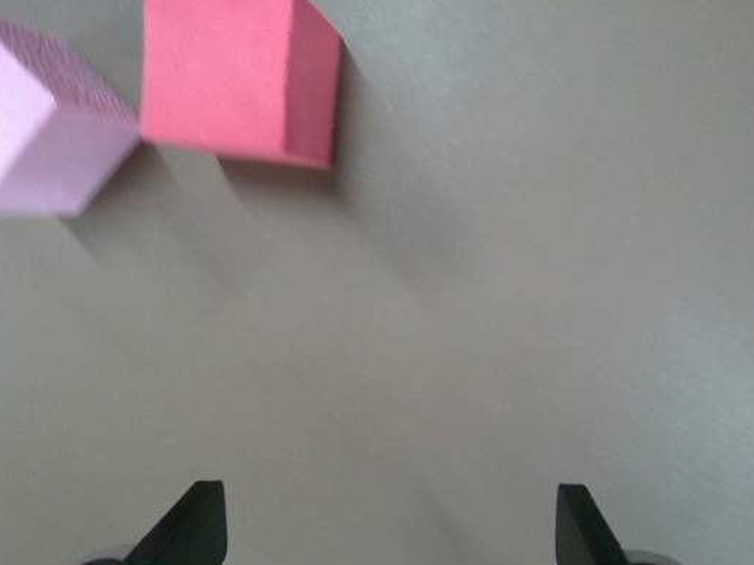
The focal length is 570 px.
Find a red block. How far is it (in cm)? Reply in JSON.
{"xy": [234, 73], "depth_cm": 21.2}
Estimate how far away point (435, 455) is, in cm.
28.6
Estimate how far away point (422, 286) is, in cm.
27.4
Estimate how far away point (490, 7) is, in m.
0.251
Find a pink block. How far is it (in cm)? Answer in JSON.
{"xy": [29, 131], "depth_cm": 22.5}
